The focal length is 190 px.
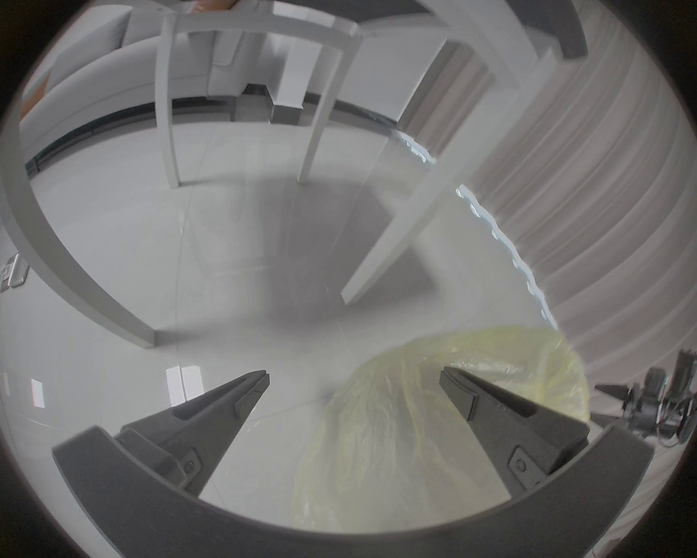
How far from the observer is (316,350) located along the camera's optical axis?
27.5cm

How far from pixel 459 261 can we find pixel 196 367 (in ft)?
2.387

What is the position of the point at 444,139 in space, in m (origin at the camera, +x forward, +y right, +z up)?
(1.157, 0.748, 1.103)

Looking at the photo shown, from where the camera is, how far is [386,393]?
10.82 inches

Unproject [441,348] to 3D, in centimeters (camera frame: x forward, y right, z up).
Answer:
(36.5, 19.8, -14.5)

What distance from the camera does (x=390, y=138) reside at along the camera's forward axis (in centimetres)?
123.7

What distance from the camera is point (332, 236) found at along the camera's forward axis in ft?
1.357

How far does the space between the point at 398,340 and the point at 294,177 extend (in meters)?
0.501

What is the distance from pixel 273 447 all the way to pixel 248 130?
94.7 centimetres

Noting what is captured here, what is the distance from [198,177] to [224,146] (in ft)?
0.689

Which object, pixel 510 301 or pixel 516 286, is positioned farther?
pixel 516 286

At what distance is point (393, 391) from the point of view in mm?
280

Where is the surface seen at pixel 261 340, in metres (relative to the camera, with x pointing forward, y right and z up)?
(0.251, -0.127, -0.088)

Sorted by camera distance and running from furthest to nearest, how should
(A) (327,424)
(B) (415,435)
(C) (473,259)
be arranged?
(C) (473,259)
(B) (415,435)
(A) (327,424)

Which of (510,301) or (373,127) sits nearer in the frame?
(510,301)

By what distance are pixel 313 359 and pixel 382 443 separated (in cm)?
17.0

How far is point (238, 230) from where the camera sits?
33.2cm

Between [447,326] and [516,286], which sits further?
[516,286]

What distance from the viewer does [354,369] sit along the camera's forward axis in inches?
11.03

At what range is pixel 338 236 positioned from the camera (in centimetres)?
42.1

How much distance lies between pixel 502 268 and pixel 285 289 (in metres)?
0.961

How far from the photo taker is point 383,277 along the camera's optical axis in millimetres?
409

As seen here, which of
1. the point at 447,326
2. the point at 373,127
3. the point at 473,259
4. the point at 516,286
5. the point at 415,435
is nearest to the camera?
the point at 415,435
